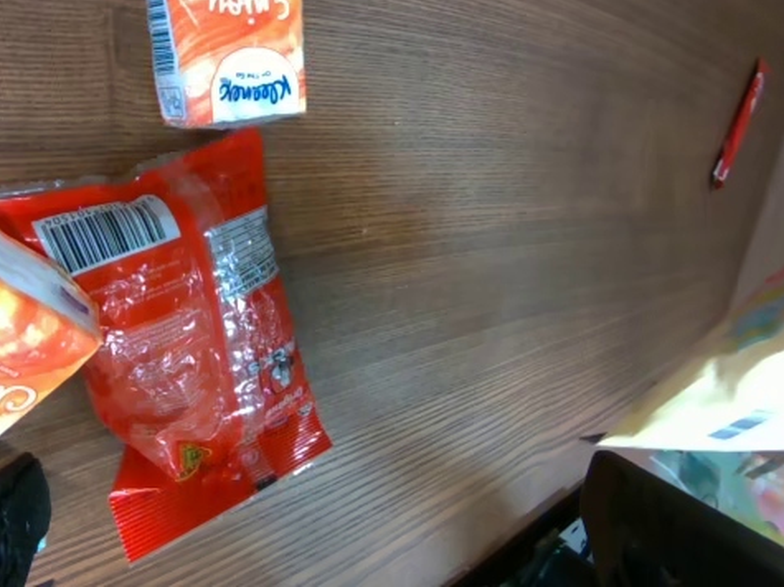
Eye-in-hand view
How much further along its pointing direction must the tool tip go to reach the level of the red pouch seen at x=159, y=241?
roughly 10.7 centimetres
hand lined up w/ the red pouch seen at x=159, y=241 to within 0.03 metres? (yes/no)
no
